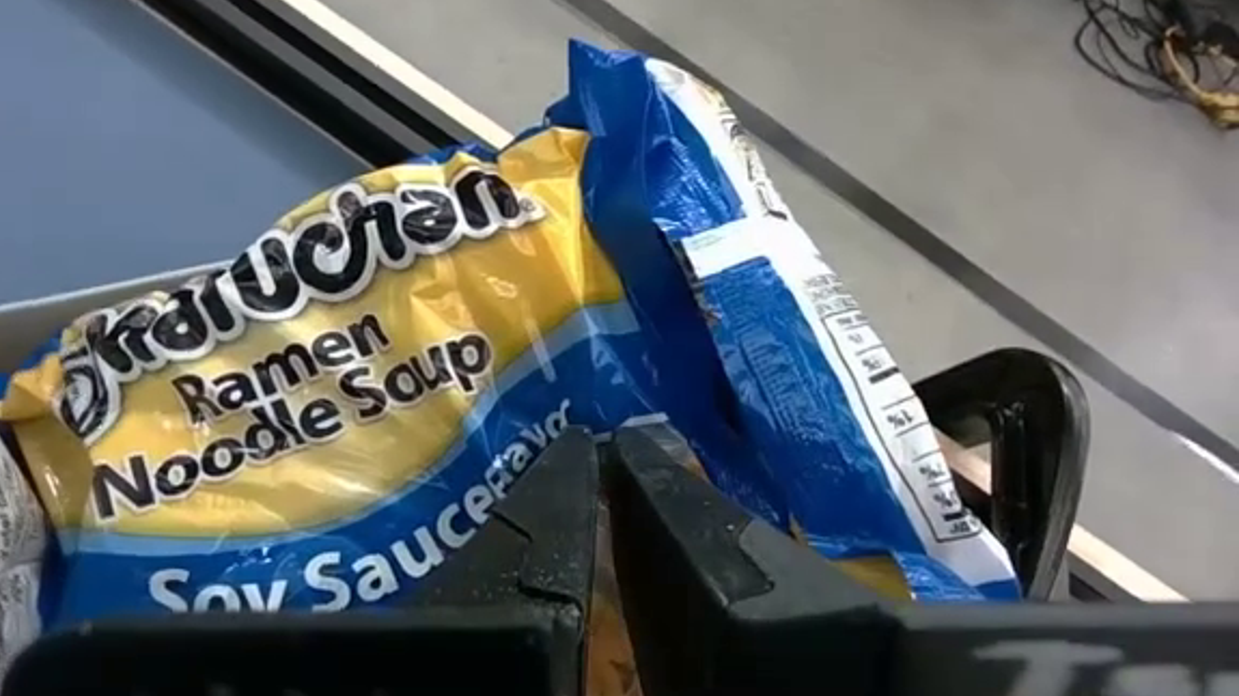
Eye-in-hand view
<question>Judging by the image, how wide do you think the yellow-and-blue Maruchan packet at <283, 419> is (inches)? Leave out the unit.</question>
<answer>2.4</answer>
